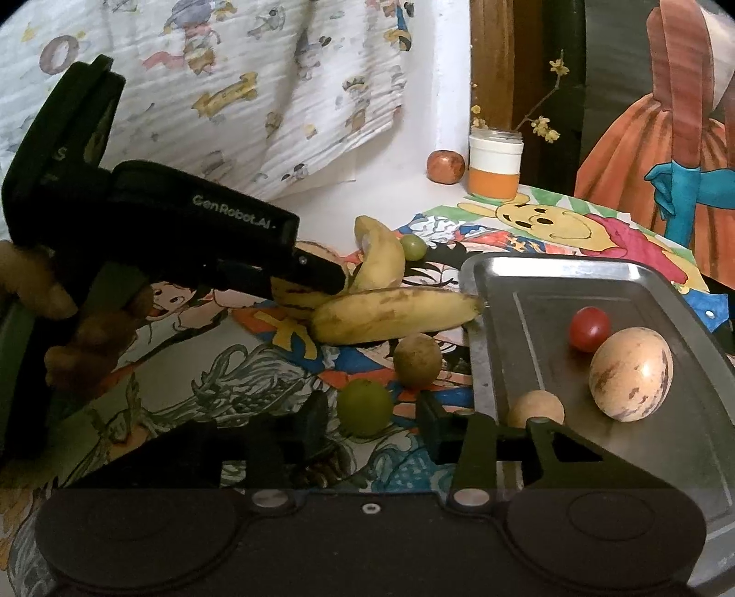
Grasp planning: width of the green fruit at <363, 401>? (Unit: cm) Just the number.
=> 2.5
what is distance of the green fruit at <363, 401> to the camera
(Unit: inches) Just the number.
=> 5.9
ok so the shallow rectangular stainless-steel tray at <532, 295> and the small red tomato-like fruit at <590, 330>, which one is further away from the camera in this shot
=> shallow rectangular stainless-steel tray
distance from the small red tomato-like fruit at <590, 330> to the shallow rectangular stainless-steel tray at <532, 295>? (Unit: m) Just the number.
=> 0.073
